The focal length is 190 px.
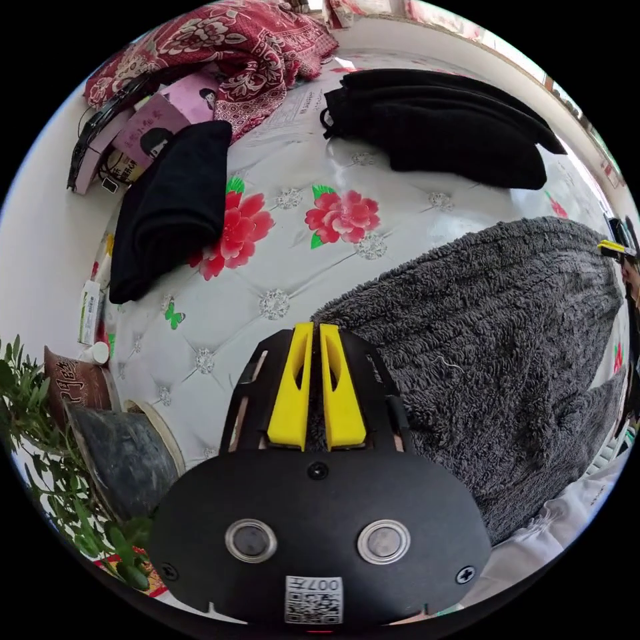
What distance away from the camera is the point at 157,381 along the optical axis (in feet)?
0.717

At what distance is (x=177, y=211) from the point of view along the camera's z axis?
5.85 inches
